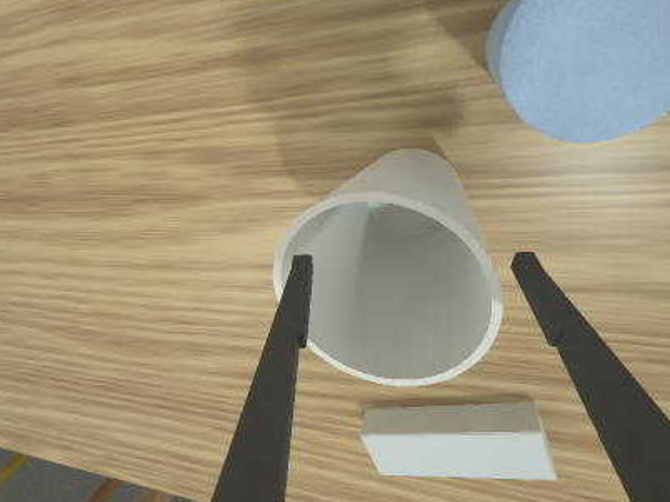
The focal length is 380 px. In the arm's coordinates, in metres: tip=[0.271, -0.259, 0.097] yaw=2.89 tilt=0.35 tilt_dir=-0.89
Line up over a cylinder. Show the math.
Cylinder: pixel (605, 40)
Going straight down, the gripper lands at: (431, 176)
Gap right in the image ≈ 0.042 m
Gap up in the image ≈ 0.065 m
Image right, in the arm's axes = (cos(yaw), sin(yaw)) = (cos(2.89), sin(2.89)) = (-0.969, 0.249)
Image up, in the arm's axes = (-sin(yaw), cos(yaw)) = (-0.249, -0.969)
Move = gap right × image right + gap up × image up = 0.042 × (-0.969, 0.249) + 0.065 × (-0.249, -0.969) = (-0.057, -0.053) m
New position = tip + move = (0.271, -0.259) + (-0.057, -0.053) = (0.214, -0.312) m
Distance to move = √((-0.057)² + (-0.053)²) = 0.078 m
Lined up before the move (within 0.02 m)? 0.078 ≥ 0.02, so no
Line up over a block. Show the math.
Block: pixel (460, 441)
Going straight down, the gripper lands at: (431, 176)
Gap right in the image ≈ 0.031 m
Gap up in the image ≈ -0.164 m
Image right, in the arm's axes = (cos(yaw), sin(yaw)) = (cos(2.89), sin(2.89)) = (-0.969, 0.249)
Image up, in the arm's axes = (-sin(yaw), cos(yaw)) = (-0.249, -0.969)
Move = gap right × image right + gap up × image up = 0.031 × (-0.969, 0.249) + (-0.164) × (-0.249, -0.969) = (0.011, 0.167) m
New position = tip + move = (0.271, -0.259) + (0.011, 0.167) = (0.282, -0.092) m
Distance to move = √(0.011² + 0.167²) = 0.167 m
Lined up before the move (within 0.02 m)? 0.167 ≥ 0.02, so no
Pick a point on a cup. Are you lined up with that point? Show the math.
Cup: pixel (397, 274)
Going straight down, the gripper lands at: (431, 176)
Gap right in the image ≈ -0.011 m
Gap up in the image ≈ -0.041 m
Image right, in the arm's axes = (cos(yaw), sin(yaw)) = (cos(2.89), sin(2.89)) = (-0.969, 0.249)
Image up, in the arm's axes = (-sin(yaw), cos(yaw)) = (-0.249, -0.969)
Move = gap right × image right + gap up × image up = -0.011 × (-0.969, 0.249) + (-0.041) × (-0.249, -0.969) = (0.021, 0.037) m
New position = tip + move = (0.271, -0.259) + (0.021, 0.037) = (0.292, -0.222) m
Distance to move = √(0.021² + 0.037²) = 0.043 m
Lined up (within 0.02 m)? 0.043 ≥ 0.02, so no
